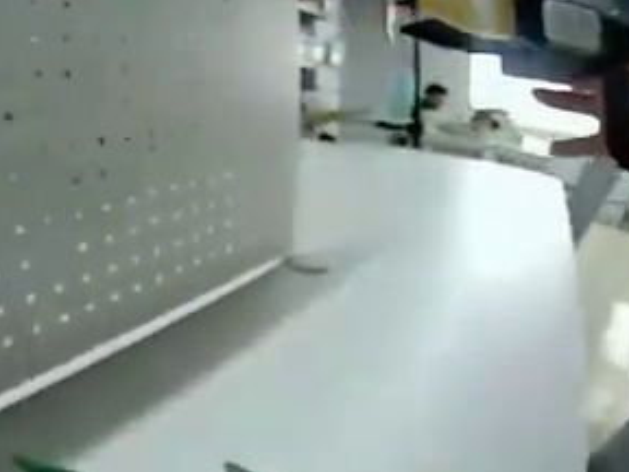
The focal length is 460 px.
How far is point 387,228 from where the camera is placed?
2.579 ft

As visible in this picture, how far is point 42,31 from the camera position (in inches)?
9.73

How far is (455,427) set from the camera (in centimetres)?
31.0

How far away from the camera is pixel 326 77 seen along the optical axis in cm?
459.5

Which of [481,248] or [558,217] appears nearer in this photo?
[481,248]

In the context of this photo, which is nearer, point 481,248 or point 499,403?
point 499,403

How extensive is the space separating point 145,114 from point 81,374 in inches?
8.46

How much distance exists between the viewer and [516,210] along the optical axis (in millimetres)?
1047

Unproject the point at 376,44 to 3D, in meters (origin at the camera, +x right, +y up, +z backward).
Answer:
(0.786, 2.069, -4.796)

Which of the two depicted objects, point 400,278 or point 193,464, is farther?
point 400,278

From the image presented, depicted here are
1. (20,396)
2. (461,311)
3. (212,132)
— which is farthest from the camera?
(461,311)

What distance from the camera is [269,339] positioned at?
1.337 ft

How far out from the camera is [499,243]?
764mm

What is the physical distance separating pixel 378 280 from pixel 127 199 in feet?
1.058

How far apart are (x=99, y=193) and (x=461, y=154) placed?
3.152 metres

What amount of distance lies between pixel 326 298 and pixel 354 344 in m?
0.097

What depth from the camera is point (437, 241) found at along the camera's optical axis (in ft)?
2.435

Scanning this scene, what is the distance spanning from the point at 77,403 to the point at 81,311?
2.88 inches

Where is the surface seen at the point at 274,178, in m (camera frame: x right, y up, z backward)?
(-0.045, 0.067, -0.535)

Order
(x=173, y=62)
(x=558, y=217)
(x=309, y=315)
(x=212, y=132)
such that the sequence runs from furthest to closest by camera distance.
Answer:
(x=558, y=217)
(x=309, y=315)
(x=212, y=132)
(x=173, y=62)

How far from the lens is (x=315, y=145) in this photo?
6.102 feet

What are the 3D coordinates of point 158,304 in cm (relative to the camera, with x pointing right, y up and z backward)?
(-14.0, -6.2, -39.9)

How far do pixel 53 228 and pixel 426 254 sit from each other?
520mm
